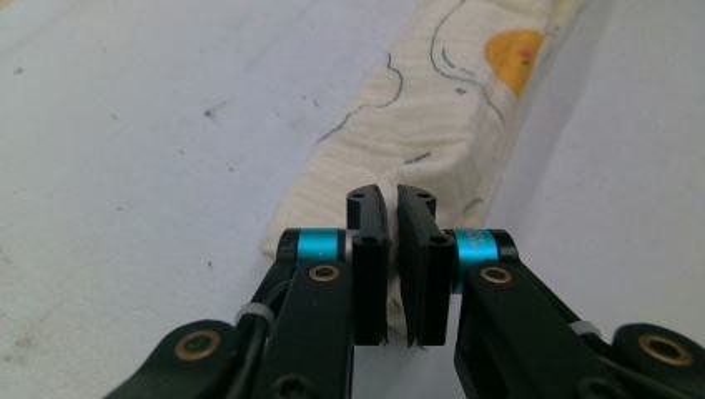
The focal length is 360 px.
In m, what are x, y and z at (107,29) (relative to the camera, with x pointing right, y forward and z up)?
(-0.175, 0.254, 0.121)

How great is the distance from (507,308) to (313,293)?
34mm

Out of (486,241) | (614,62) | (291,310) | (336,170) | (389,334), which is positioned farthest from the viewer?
(614,62)

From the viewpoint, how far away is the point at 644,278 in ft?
0.416

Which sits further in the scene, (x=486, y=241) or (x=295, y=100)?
(x=295, y=100)

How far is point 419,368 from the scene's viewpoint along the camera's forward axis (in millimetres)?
119

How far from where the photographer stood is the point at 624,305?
0.403 feet

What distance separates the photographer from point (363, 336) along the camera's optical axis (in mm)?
83

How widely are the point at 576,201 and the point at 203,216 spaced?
0.157 meters

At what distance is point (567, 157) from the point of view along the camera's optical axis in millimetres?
156

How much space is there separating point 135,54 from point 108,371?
19.7cm

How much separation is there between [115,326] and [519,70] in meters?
0.192

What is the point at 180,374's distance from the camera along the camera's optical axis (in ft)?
0.163

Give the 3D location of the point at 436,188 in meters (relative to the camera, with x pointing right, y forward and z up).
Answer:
(0.027, 0.119, 0.004)

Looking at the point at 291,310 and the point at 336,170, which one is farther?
the point at 336,170

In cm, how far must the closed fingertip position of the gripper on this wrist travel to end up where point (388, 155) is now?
3.4

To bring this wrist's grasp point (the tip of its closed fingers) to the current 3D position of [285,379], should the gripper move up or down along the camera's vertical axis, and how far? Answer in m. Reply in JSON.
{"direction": "down", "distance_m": 0.016}

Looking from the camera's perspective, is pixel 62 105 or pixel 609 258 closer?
pixel 609 258

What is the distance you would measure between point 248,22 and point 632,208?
9.30 inches

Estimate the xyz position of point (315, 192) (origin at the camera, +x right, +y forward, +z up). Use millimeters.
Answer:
(-15, 144, 3)

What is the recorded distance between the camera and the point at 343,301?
6.3cm

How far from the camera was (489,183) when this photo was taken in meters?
0.145

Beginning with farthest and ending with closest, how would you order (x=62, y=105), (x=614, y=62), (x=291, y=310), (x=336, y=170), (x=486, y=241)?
(x=62, y=105), (x=614, y=62), (x=336, y=170), (x=486, y=241), (x=291, y=310)

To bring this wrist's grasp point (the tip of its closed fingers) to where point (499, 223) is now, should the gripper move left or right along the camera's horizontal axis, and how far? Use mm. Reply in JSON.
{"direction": "right", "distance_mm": 47}

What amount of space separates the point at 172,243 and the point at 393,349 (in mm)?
102

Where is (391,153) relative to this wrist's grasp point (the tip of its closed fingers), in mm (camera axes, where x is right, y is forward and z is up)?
(5, 23, 25)

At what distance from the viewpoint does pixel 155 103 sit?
0.673ft
